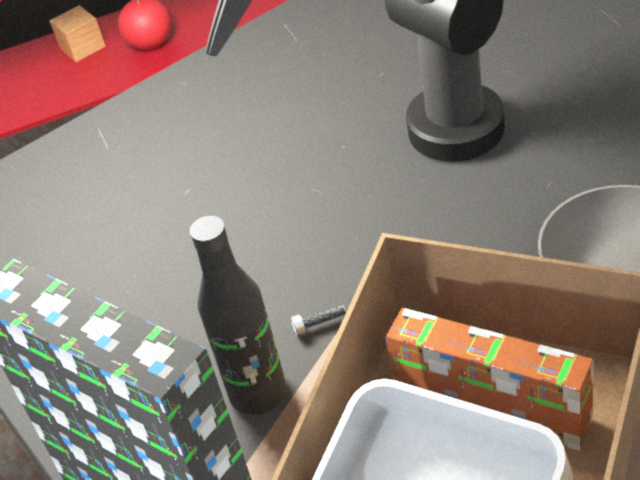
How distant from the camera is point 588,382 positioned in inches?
40.96

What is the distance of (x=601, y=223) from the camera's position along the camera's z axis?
49.55 inches

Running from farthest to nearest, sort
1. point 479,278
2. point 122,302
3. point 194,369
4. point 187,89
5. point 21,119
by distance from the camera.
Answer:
point 21,119 > point 187,89 > point 122,302 > point 479,278 > point 194,369

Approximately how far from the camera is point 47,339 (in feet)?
2.89

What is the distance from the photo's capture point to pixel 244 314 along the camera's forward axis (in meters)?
1.07

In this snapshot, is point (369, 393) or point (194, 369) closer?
point (194, 369)

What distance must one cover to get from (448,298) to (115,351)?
1.373 ft

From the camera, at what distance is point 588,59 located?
1.48 m

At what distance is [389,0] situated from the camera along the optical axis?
4.237 feet

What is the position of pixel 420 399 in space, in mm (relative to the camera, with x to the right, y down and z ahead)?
(84, 134, 994)

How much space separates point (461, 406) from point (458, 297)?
0.22 metres

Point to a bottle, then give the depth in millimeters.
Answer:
[236, 323], 1073 millimeters

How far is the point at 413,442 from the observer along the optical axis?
1.02 metres

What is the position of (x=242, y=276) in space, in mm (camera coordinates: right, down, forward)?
(-70, 33, 1067)

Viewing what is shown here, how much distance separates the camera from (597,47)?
4.895 ft

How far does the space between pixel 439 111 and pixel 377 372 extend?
1.130ft

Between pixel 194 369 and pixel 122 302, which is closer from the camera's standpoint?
pixel 194 369

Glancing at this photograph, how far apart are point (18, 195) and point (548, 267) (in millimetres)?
695
